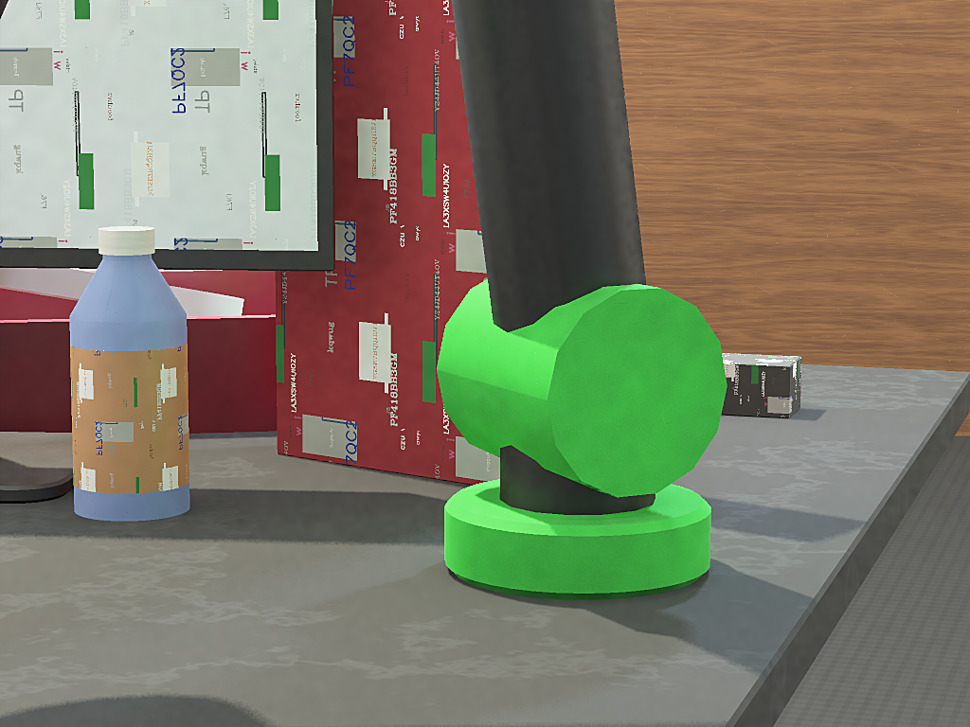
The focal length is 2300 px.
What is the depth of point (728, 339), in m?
5.25
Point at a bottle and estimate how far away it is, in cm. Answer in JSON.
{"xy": [129, 386], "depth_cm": 122.0}
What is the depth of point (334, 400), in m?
1.39
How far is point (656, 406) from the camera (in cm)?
107.2
